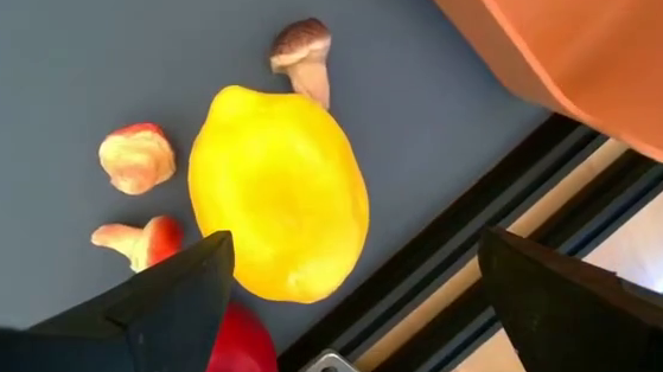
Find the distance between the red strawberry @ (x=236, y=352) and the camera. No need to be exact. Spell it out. One hundred fifty millimetres
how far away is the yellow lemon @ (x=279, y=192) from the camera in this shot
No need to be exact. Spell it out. One hundred twenty-nine millimetres
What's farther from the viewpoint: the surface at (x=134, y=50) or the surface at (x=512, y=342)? The surface at (x=134, y=50)
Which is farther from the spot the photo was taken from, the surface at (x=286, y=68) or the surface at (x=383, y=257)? The surface at (x=383, y=257)
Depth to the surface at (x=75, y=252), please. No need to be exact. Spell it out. One hundred sixty-four millimetres
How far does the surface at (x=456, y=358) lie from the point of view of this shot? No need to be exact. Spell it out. Two hundred twenty-six millimetres
